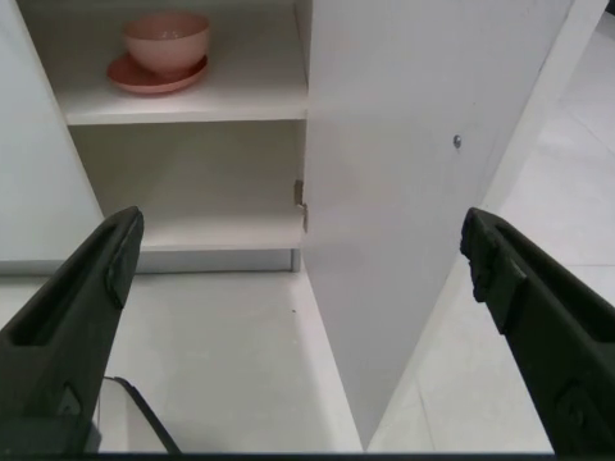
Verify: pixel (62, 251) has smaller depth from the camera than pixel (372, 109).
nope
Figure out whether pixel (570, 32) or pixel (385, 40) is nearer the camera.
That's pixel (570, 32).
From the camera's point of view, is pixel (561, 218) or pixel (327, 234) farther away?
I'd go with pixel (561, 218).
What's the camera's distance to pixel (229, 243)?
Approximately 82.2 cm.
